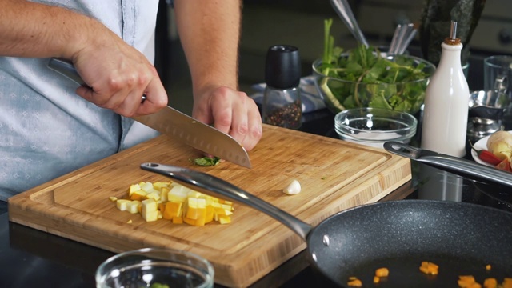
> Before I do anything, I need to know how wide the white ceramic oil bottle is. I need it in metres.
It measures about 0.07 m.
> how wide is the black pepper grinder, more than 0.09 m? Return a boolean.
false
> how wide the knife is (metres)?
It measures about 0.04 m.
